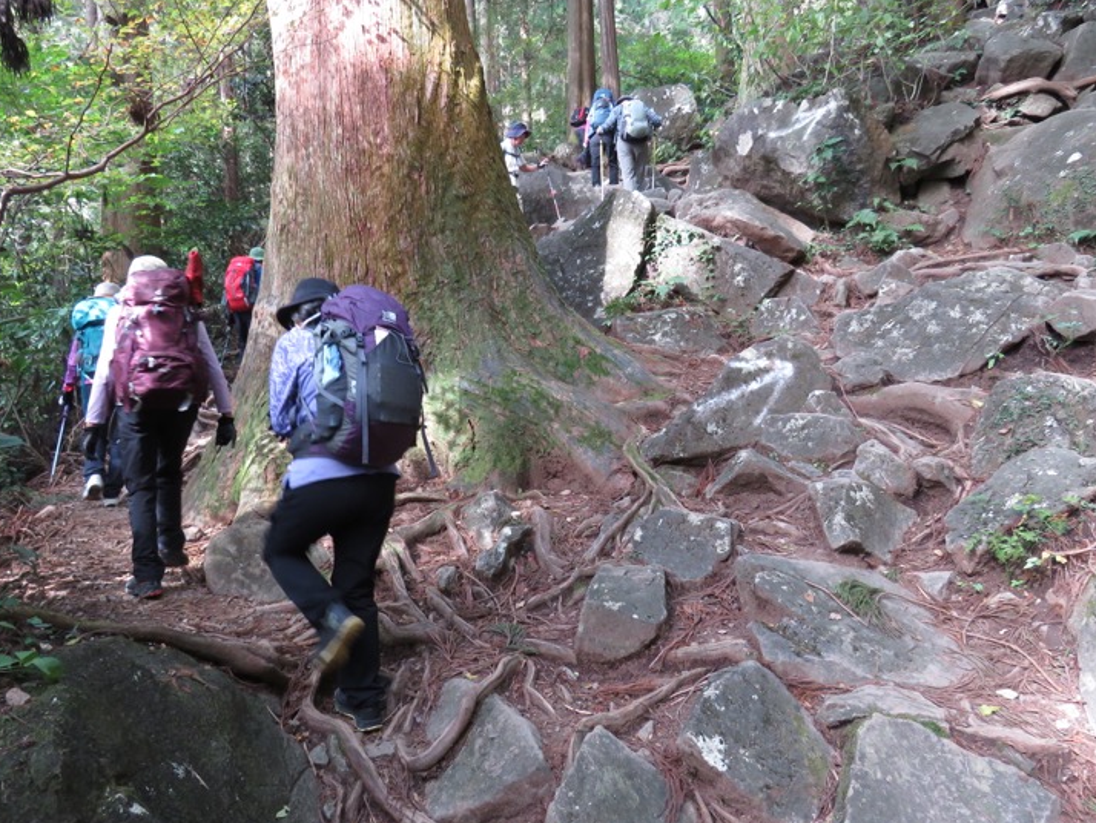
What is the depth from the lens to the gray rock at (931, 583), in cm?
354.9
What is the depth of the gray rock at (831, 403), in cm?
493.4
